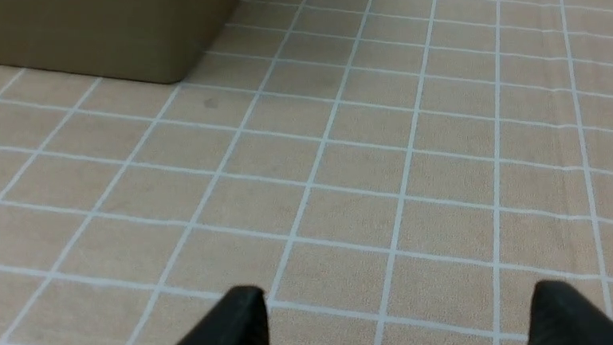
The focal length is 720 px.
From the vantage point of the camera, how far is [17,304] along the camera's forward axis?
1.029 ft

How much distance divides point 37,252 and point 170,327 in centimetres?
7.7

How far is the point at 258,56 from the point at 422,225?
0.600ft

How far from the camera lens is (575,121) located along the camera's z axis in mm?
412

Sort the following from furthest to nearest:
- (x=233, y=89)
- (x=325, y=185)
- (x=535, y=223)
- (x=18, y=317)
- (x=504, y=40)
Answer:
(x=504, y=40)
(x=233, y=89)
(x=325, y=185)
(x=535, y=223)
(x=18, y=317)

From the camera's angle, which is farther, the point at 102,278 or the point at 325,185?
the point at 325,185

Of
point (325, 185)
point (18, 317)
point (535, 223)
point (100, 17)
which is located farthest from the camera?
point (100, 17)

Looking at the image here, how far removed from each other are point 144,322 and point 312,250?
0.078m

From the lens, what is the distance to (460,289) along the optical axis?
1.032ft

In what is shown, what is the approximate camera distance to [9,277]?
326 mm

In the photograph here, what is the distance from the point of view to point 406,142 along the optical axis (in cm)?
39.9

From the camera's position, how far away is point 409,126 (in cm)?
41.0

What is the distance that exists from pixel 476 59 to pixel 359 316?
0.755ft

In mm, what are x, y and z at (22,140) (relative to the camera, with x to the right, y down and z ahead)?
(-150, -17, 402)

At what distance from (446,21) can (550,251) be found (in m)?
0.230

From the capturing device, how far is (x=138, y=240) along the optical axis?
34.2 centimetres

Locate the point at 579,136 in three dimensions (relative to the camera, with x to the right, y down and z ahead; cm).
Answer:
(15.6, -2.0, 40.1)

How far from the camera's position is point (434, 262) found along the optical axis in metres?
0.328

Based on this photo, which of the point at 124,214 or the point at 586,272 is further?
the point at 124,214

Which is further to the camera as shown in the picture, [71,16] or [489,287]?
[71,16]

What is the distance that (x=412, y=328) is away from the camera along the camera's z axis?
0.299m

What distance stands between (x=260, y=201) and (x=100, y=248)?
2.97 inches

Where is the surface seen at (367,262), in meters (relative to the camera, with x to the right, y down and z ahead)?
(0.027, 0.041, 0.328)
